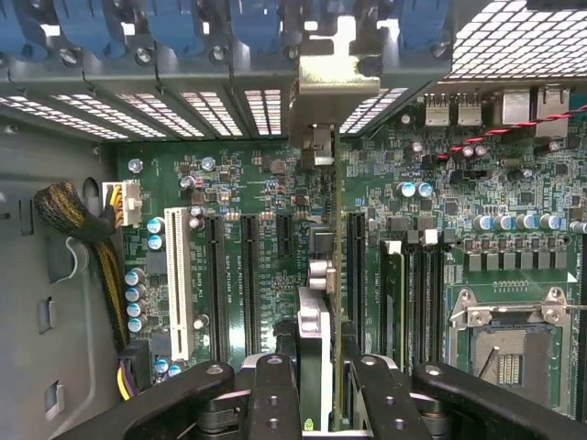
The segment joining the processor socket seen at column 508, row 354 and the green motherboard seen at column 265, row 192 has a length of 17.8 centimetres.
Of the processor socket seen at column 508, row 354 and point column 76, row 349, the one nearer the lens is point column 76, row 349.
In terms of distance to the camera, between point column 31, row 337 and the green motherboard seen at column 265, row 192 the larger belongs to the green motherboard seen at column 265, row 192.
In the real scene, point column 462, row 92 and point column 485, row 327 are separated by 13.8 centimetres, point to point.
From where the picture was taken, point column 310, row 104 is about 10.8 centimetres away.
